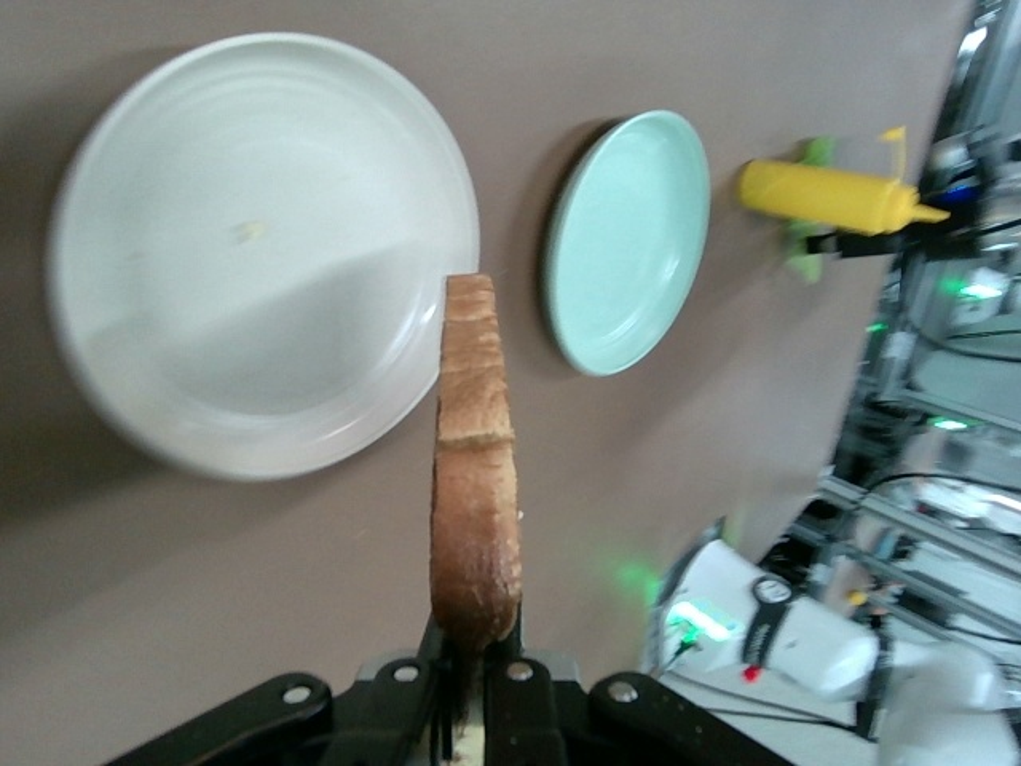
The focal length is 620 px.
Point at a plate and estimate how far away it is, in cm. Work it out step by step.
Location: (267, 214)
Edges: (181, 463), (338, 43)
Apparent size = √((338 − 181)² + (463 − 43)²) = 448 px
True size ≈ 20.1 cm
Distance = focal length × true size / apparent size = 620 × 20.1 / 448 = 27.8 cm
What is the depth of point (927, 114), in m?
1.11
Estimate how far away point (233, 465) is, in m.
0.30
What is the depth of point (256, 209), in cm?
26.9
